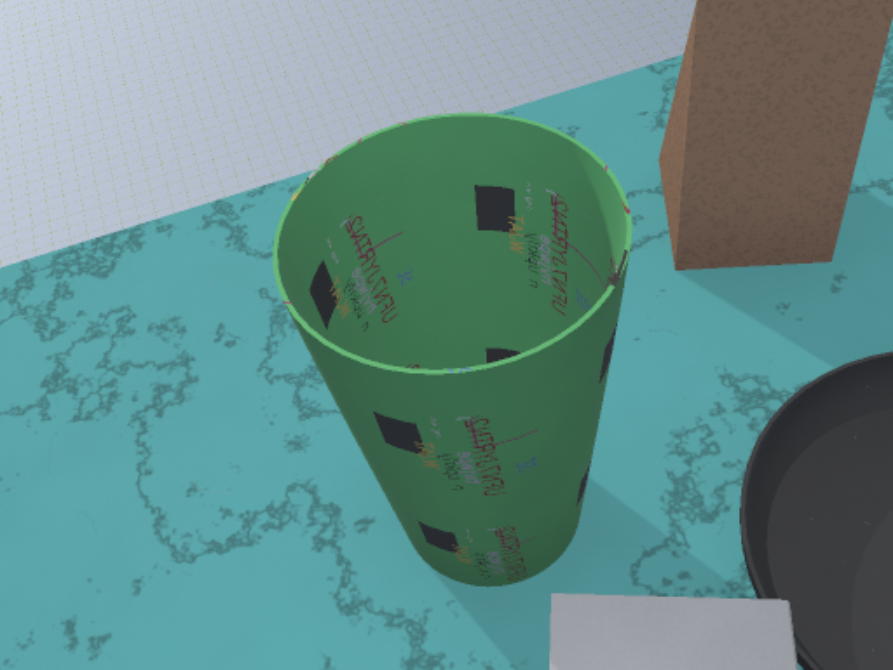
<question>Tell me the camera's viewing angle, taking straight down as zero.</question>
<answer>About 39 deg.</answer>
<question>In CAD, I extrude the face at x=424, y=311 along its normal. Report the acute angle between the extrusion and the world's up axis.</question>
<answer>About 84 deg.</answer>
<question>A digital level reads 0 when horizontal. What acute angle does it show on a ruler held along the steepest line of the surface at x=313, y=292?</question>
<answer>About 84 deg.</answer>
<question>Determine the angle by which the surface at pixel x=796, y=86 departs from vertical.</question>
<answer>About 0 deg.</answer>
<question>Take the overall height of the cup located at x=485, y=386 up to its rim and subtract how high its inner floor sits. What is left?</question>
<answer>About 114 mm.</answer>
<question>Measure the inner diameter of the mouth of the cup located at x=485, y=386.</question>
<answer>About 76 mm.</answer>
